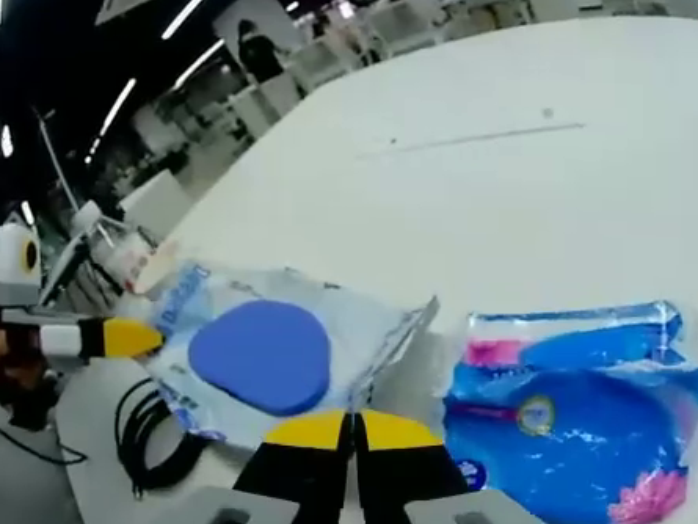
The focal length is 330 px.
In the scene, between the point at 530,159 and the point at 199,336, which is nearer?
the point at 199,336

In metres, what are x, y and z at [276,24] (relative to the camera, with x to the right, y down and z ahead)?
(-1.003, -3.328, 3.700)

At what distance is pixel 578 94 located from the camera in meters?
0.293

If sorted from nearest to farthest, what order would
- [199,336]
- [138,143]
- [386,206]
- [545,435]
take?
[545,435], [199,336], [386,206], [138,143]

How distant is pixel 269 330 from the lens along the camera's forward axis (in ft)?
0.692

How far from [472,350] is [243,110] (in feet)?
14.540

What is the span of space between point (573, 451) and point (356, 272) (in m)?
0.207

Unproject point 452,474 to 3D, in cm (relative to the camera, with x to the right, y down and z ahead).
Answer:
(2.6, 5.2, 6.7)

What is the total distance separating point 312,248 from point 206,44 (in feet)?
16.508

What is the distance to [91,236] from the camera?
0.281 m

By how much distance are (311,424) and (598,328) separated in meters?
0.152

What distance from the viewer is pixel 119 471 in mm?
227

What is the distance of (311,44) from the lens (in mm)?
2500

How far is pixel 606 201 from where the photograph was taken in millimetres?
188

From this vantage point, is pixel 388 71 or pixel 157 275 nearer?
pixel 157 275

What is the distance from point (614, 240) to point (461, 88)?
38.5 cm

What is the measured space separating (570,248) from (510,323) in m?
0.069

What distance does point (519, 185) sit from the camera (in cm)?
24.6

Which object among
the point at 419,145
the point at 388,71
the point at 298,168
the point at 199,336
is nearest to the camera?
the point at 199,336

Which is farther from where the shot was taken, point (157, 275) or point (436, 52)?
point (436, 52)

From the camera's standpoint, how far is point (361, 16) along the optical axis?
2.956 metres

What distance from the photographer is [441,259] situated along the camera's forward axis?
23.7cm

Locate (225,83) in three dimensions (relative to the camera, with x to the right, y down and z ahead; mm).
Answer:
(-1831, -2630, 4156)
